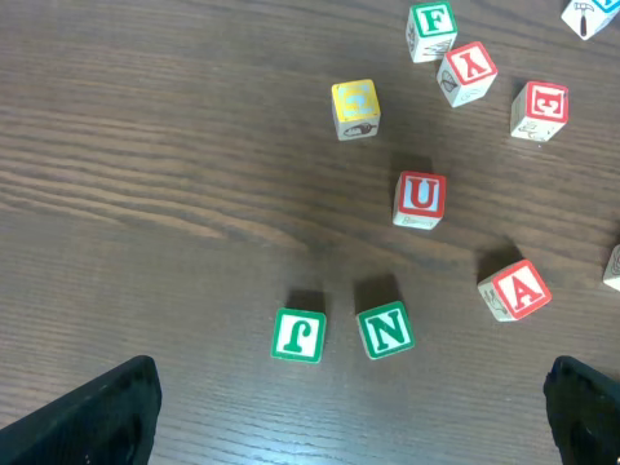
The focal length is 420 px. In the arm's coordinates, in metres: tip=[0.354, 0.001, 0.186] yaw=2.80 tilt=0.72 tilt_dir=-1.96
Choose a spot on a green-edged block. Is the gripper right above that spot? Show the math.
Green-edged block: at (385, 327)
Spot straight below the gripper: (335, 359)
Offset right in the picture ≈ 0.030 m
Offset up in the picture ≈ 0.019 m
Picture right, in the arm's axes = (cos(yaw), sin(yaw)) = (cos(2.80), sin(2.80)) = (-0.942, 0.335)
Picture up, in the arm's axes = (-sin(yaw), cos(yaw)) = (-0.335, -0.942)
Move = offset right * picture right + offset up * picture up = 0.030 * (-0.942, 0.335) + 0.019 * (-0.335, -0.942) = (-0.035, -0.008) m
New position = tip + move = (0.354, 0.001) + (-0.035, -0.008) = (0.319, -0.007) m
Length of the move = sqrt((-0.035)^2 + (-0.008)^2) = 0.036 m
Lined up (within 0.02 m)? 0.036 >= 0.02, so no
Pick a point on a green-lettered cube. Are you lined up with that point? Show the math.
Green-lettered cube: at (430, 25)
Spot straight below the gripper: (335, 359)
Offset right in the picture ≈ 0.067 m
Offset up in the picture ≈ 0.239 m
Picture right, in the arm's axes = (cos(yaw), sin(yaw)) = (cos(2.80), sin(2.80)) = (-0.942, 0.335)
Picture up, in the arm's axes = (-sin(yaw), cos(yaw)) = (-0.335, -0.942)
Move = offset right * picture right + offset up * picture up = 0.067 * (-0.942, 0.335) + 0.239 * (-0.335, -0.942) = (-0.143, -0.203) m
New position = tip + move = (0.354, 0.001) + (-0.143, -0.203) = (0.211, -0.202) m
Length of the move = sqrt((-0.143)^2 + (-0.203)^2) = 0.248 m
Lined up (within 0.02 m)? 0.248 >= 0.02, so no
